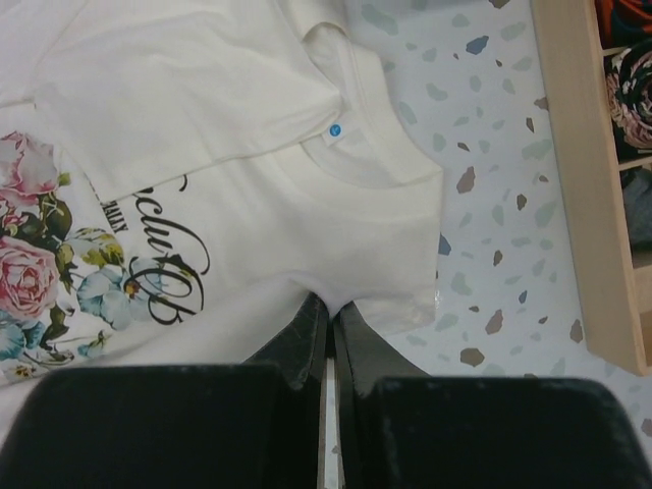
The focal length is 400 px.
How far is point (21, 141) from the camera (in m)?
0.282
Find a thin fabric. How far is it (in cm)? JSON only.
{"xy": [628, 70], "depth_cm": 25.3}
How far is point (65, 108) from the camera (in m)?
0.282
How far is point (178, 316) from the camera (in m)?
0.305
